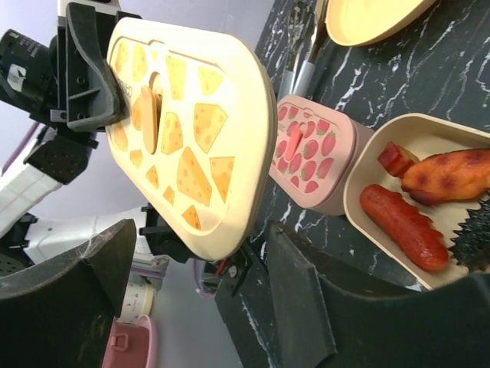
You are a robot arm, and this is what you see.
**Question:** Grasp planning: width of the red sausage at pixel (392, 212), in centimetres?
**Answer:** Around 2.7 cm across.

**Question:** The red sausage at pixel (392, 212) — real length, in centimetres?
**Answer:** It's 8.8 cm long.

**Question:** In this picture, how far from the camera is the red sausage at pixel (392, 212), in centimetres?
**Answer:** Approximately 26.3 cm.

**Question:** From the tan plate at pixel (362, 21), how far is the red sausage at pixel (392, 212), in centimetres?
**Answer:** About 27.0 cm, straight-line.

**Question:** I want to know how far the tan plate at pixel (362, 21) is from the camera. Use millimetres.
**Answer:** I'd say 406 mm.

